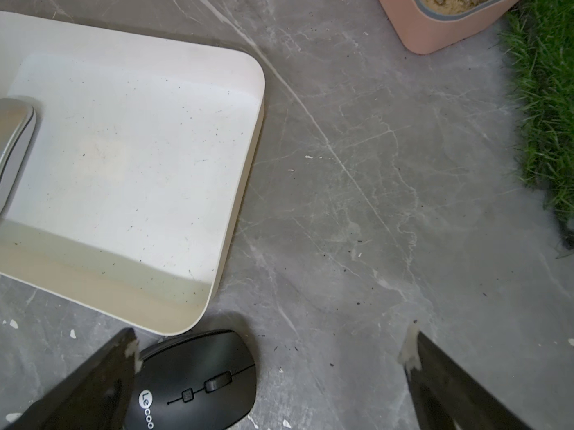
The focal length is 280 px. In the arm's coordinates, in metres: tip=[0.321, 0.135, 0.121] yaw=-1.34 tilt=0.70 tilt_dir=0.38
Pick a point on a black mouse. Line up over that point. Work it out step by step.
Black mouse: at (195, 381)
Spot straight below the gripper: (280, 295)
Offset right in the image ≈ -0.054 m
Offset up in the image ≈ -0.048 m
Image right, in the arm's axes = (cos(yaw), sin(yaw)) = (cos(-1.34), sin(-1.34)) = (0.229, -0.973)
Image up, in the arm's axes = (-sin(yaw), cos(yaw)) = (0.973, 0.229)
Move = offset right × image right + offset up × image up = -0.054 × (0.229, -0.973) + (-0.048) × (0.973, 0.229) = (-0.059, 0.042) m
Target = tip + move = (0.321, 0.135) + (-0.059, 0.042) = (0.262, 0.177) m
Length of the move = √((-0.059)² + 0.042²) = 0.072 m
Lined up to begin with (within 0.02 m)? 0.072 ≥ 0.02, so no
